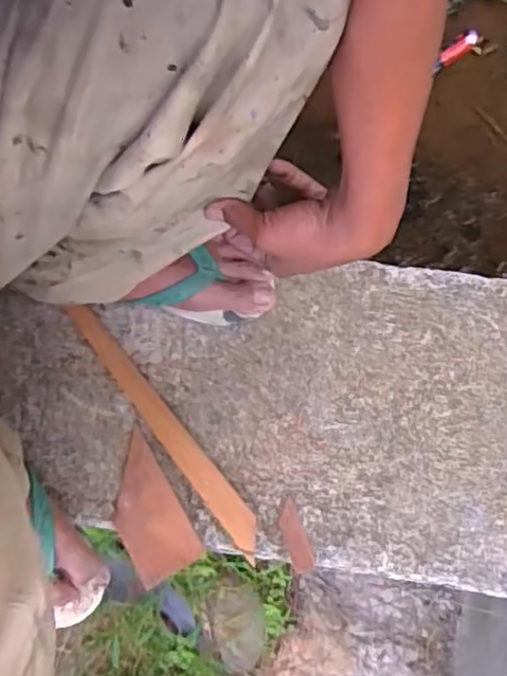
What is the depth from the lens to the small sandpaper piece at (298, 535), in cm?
59.7
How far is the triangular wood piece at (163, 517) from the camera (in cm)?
60.4
